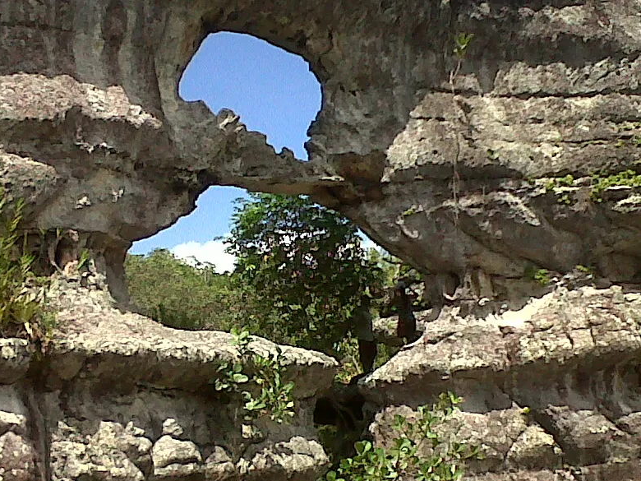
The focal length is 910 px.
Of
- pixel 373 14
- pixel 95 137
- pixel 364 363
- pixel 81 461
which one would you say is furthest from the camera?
pixel 364 363

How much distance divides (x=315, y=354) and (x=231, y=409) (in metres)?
1.25

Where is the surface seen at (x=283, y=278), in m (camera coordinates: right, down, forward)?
(-0.65, 0.67, 15.99)

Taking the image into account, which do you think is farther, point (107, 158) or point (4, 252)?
point (107, 158)

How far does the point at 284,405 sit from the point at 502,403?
4105 mm

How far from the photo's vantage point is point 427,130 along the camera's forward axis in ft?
42.5

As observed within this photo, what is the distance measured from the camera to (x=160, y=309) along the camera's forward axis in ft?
41.5

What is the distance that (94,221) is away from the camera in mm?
10434

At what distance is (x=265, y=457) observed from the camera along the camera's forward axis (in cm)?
906

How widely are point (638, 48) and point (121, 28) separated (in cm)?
756

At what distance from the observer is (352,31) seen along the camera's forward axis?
1277 cm

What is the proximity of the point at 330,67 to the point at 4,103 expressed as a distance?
15.5 feet

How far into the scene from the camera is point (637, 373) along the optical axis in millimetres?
11792

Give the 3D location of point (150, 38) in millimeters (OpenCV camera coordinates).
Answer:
(-2127, -2525, 11436)

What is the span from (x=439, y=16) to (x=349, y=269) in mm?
4732

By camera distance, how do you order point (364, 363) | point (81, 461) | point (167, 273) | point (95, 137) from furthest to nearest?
point (167, 273) → point (364, 363) → point (95, 137) → point (81, 461)

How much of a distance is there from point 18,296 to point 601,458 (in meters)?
7.25

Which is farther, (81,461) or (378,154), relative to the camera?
(378,154)

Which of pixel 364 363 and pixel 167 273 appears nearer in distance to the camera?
pixel 364 363

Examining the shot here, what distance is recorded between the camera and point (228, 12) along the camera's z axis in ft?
39.5

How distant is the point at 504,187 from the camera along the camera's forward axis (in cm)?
1271

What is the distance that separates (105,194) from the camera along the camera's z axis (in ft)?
34.5

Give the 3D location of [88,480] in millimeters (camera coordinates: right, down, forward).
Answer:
(-2056, 2125, 7939)
